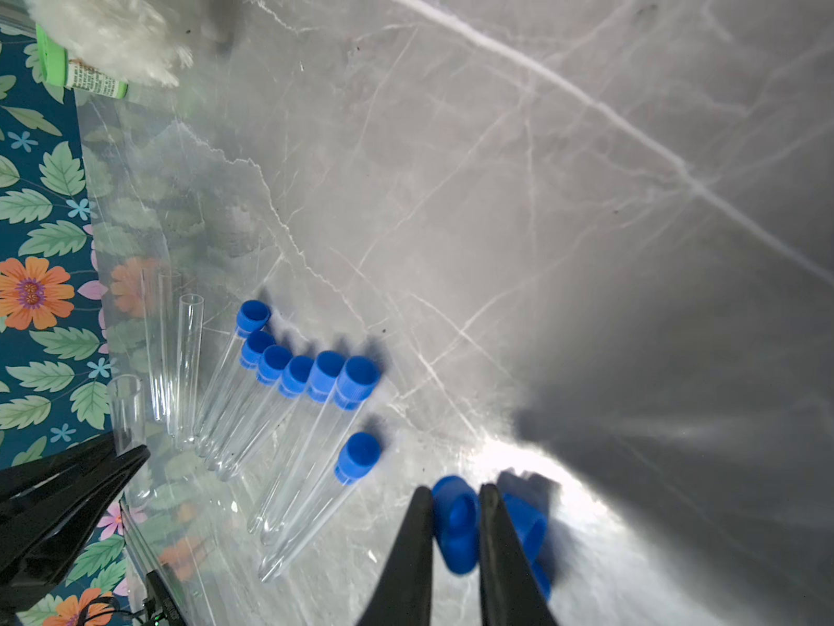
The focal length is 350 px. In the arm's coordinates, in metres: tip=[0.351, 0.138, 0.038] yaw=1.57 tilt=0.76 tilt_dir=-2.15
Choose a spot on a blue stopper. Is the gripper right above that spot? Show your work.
Blue stopper: pixel (456, 501)
Spot straight below the gripper: (499, 464)
Gap right in the picture ≈ 0.006 m (as if seen from straight overhead; perspective puts the point's pixel left of the landing spot)
Gap up in the picture ≈ 0.005 m (as if seen from straight overhead; perspective puts the point's pixel below the landing spot)
Picture right, in the arm's axes = (cos(yaw), sin(yaw)) = (cos(1.57), sin(1.57)) = (0.001, 1.000)
Picture up, in the arm's axes = (-sin(yaw), cos(yaw)) = (-1.000, 0.001)
Move = gap right × picture right + gap up × picture up = 0.006 × (0.001, 1.000) + 0.005 × (-1.000, 0.001) = (-0.005, 0.006) m
Target = tip + move = (0.351, 0.138) + (-0.005, 0.006) = (0.346, 0.144) m
Length of the move = √((-0.005)² + 0.006²) = 0.008 m
Lined up (within 0.02 m)? 0.008 < 0.02, so yes
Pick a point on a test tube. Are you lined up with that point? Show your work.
Test tube: pixel (192, 303)
Spot straight below the gripper: (499, 464)
Gap right in the picture ≈ -0.288 m
Gap up in the picture ≈ 0.035 m
Picture right, in the arm's axes = (cos(yaw), sin(yaw)) = (cos(1.57), sin(1.57)) = (0.001, 1.000)
Picture up, in the arm's axes = (-sin(yaw), cos(yaw)) = (-1.000, 0.001)
Move = gap right × picture right + gap up × picture up = -0.288 × (0.001, 1.000) + 0.035 × (-1.000, 0.001) = (-0.035, -0.288) m
Target = tip + move = (0.351, 0.138) + (-0.035, -0.288) = (0.316, -0.150) m
Length of the move = √((-0.035)² + (-0.288)²) = 0.290 m
Lined up (within 0.02 m)? 0.290 ≥ 0.02, so no
